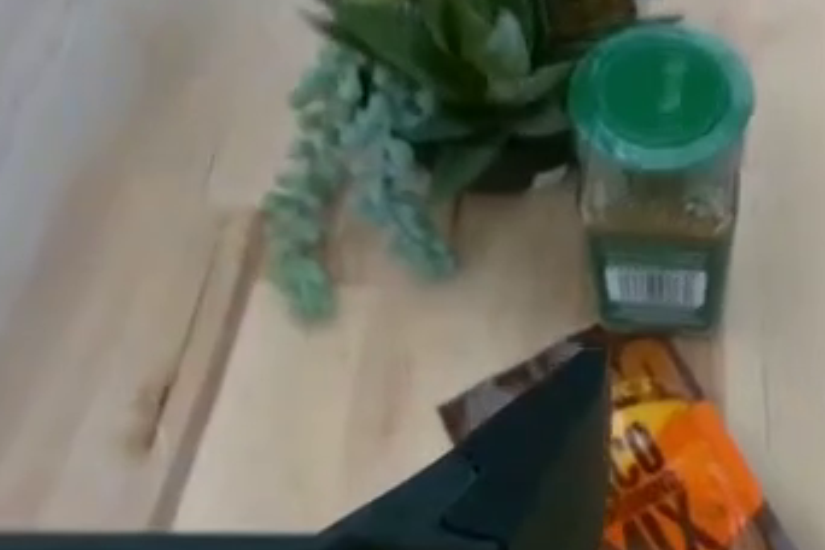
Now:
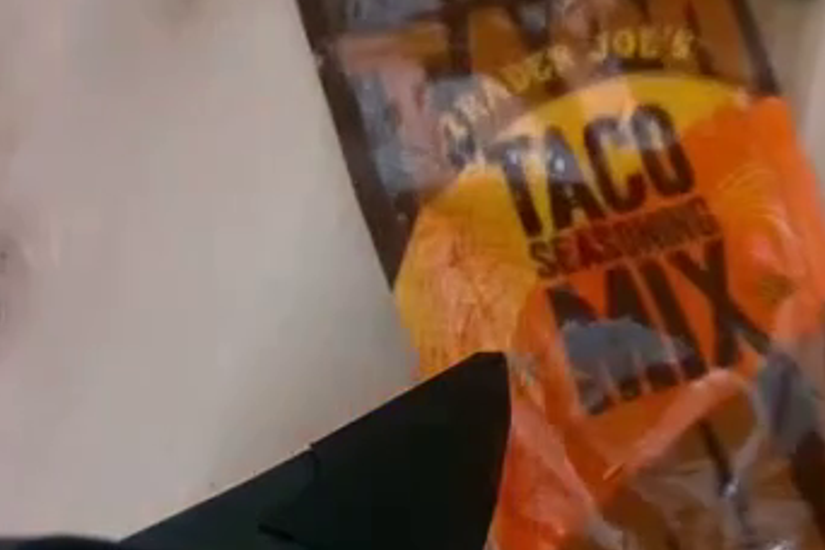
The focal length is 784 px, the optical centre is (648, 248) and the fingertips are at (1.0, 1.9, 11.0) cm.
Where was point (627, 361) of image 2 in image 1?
out of view
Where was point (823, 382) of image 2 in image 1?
out of view
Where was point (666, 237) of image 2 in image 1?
[653, 496]
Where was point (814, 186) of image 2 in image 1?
[734, 447]
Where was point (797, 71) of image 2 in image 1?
[713, 382]
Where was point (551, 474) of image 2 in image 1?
out of view
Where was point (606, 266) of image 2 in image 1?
[623, 521]
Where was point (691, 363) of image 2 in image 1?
out of view
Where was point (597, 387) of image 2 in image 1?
out of view
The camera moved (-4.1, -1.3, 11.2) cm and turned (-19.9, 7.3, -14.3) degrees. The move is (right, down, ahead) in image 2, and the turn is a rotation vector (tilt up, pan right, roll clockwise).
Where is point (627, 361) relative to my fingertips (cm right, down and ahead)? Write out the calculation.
In image 1: out of view, so can't triangulate
Estimated depth ≈ 12.1 cm
Right of the camera = (x − centre x) × depth / focal length = (627 − 648) × 12.1 / 784 = -0.3 cm
Down from the camera = (y − centre y) × depth / focal length = (361 − 248) × 12.1 / 784 = 1.7 cm
Offset = (right, down, depth) − fingertips = (-0.3, 1.7, 12.1) − (1.0, 1.9, 11.0) = (-1.3, -0.2, 1.1) cm
Between the fingers? maybe
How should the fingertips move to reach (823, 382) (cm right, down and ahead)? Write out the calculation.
In image 1: out of view, so can't triangulate
Estimated depth ≈ 12.4 cm
Right of the camera = (x − centre x) × depth / focal length = (823 − 648) × 12.4 / 784 = 2.8 cm
Down from the camera = (y − centre y) × depth / focal length = (382 − 248) × 12.4 / 784 = 2.1 cm
Offset = (right, down, depth) − fingertips = (2.8, 2.1, 12.4) − (1.0, 1.9, 11.0) = (1.8, 0.2, 1.4) cm
Between the fingers? maybe
